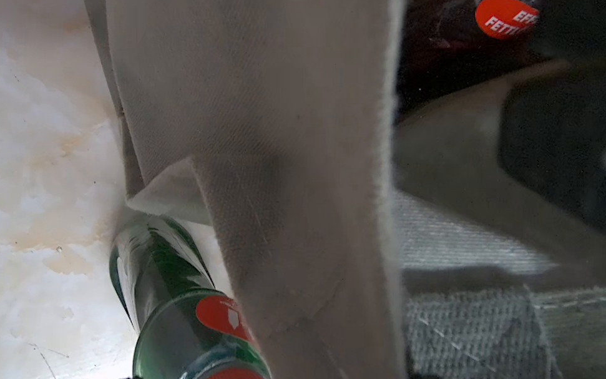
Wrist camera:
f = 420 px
Give me the depth of point x=42, y=113.
(a) 18.0 in
(b) 9.8 in
Answer: b
From the camera, how far is point x=226, y=306?
(a) 1.8 in
(b) 11.3 in
(c) 3.3 in
(d) 6.1 in
Answer: d
how much farther is point x=43, y=350 compared to point x=593, y=163
(a) 7.7 in
(b) 3.9 in
(c) 14.8 in
(d) 2.0 in
Answer: a
What's the distance to point x=51, y=249 from the camera position?
(a) 5.7 in
(b) 3.2 in
(c) 10.1 in
(d) 1.8 in
Answer: c
Depth to point x=90, y=120, please.
(a) 5.3 in
(b) 10.3 in
Answer: b
What depth does the camera see point x=94, y=228 at?
(a) 22.1 in
(b) 5.0 in
(c) 10.5 in
(d) 2.4 in
Answer: c
What's the 3D distance point x=90, y=120 to point x=51, y=249?
(a) 1.9 in
(b) 3.2 in
Answer: b
